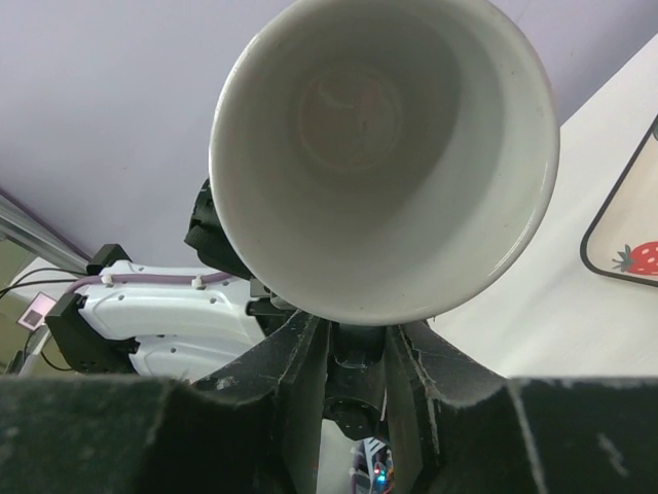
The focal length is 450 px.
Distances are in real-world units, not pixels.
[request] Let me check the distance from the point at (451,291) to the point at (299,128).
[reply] Around 6.4 cm.
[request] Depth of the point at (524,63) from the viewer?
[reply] Approximately 8.0 cm.
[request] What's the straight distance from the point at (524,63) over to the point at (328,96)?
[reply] The distance is about 5.7 cm.
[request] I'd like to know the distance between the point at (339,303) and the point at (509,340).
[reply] It comes to 43.1 cm.
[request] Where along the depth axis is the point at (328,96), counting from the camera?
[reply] Roughly 12.4 cm from the viewpoint.
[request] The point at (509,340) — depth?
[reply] The point at (509,340) sits about 47.4 cm away.
